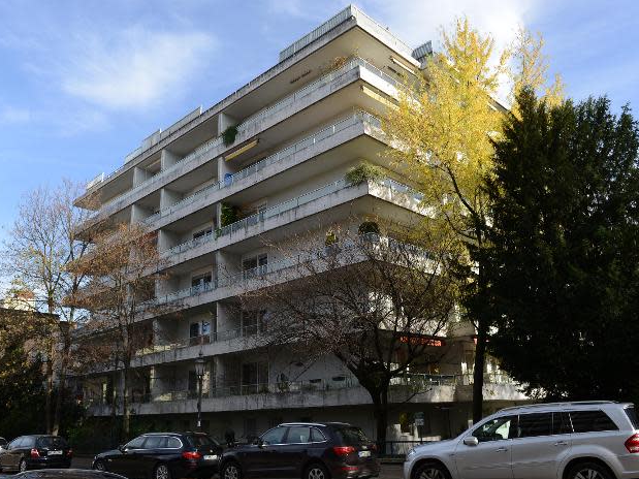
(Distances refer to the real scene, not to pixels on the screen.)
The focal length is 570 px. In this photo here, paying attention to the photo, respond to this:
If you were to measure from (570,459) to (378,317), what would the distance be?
10.2 m

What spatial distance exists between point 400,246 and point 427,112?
513 cm

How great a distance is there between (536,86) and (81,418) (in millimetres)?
33917

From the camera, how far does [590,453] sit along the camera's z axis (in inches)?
390

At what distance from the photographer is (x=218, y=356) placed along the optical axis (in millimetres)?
31521

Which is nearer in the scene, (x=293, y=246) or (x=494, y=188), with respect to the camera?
(x=494, y=188)

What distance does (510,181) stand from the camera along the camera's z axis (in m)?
17.4

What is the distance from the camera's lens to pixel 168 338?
121ft

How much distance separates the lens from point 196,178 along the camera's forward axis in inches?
1538

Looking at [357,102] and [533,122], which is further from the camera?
[357,102]

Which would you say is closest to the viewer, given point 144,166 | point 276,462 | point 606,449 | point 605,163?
point 606,449

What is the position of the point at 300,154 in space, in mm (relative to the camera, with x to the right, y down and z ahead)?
(-970, -4419, 29616)

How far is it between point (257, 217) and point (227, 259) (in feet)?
13.1

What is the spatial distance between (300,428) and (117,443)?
20.9m

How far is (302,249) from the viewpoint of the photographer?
77.2 ft

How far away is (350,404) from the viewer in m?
24.3

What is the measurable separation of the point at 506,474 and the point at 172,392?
86.4 feet

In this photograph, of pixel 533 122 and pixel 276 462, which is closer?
pixel 276 462

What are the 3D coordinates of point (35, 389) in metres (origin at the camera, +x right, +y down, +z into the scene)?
(-18.34, 9.70, 36.47)

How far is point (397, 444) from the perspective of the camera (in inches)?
834

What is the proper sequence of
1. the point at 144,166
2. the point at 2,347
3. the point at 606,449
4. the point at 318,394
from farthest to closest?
the point at 144,166
the point at 2,347
the point at 318,394
the point at 606,449

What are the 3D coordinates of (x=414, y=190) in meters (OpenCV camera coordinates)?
(3.97, -2.05, 23.98)

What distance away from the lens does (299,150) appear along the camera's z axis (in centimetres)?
2979
